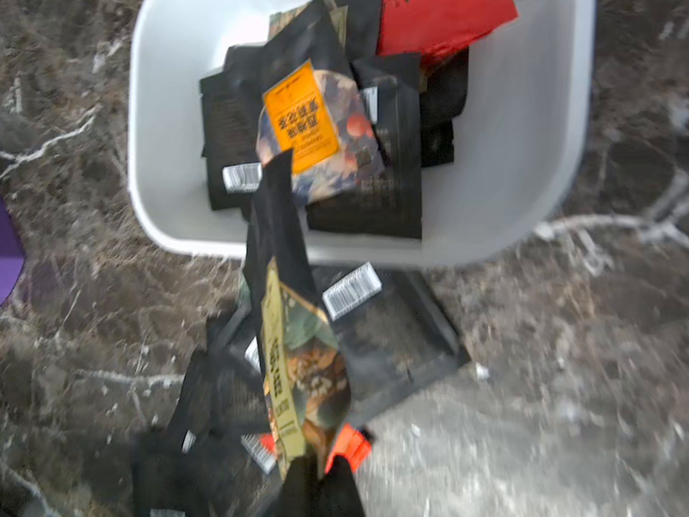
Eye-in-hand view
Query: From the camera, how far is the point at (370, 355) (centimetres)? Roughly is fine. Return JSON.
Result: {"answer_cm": 23}
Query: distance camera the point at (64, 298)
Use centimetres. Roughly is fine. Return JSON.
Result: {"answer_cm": 38}
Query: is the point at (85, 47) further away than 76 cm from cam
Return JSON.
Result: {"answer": false}
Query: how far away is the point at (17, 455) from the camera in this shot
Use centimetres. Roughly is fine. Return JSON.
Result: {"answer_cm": 42}
